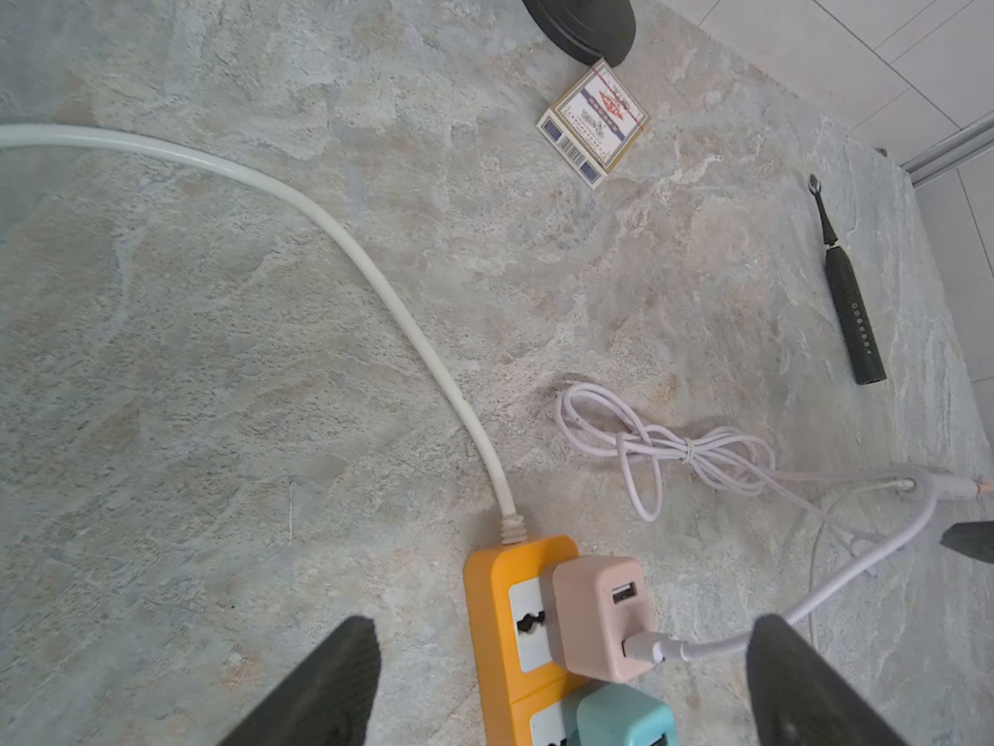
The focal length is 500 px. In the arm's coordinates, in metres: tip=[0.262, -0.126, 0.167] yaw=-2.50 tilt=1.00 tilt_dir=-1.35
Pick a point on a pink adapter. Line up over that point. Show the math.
Pink adapter: pixel (600, 615)
Going straight down, the gripper lands at: (373, 603)
Error right in the image ≈ 0.076 m
Error up in the image ≈ -0.004 m
Image right, in the arm's axes = (cos(yaw), sin(yaw)) = (cos(-2.50), sin(-2.50)) = (-0.801, -0.598)
Image up, in the arm's axes = (-sin(yaw), cos(yaw)) = (0.598, -0.801)
Move = error right × image right + error up × image up = 0.076 × (-0.801, -0.598) + (-0.004) × (0.598, -0.801) = (-0.063, -0.042) m
Target = tip + move = (0.262, -0.126) + (-0.063, -0.042) = (0.199, -0.168) m
Distance to move = √((-0.063)² + (-0.042)²) = 0.076 m
Lined up already (within 0.02 m)? 0.076 ≥ 0.02, so no
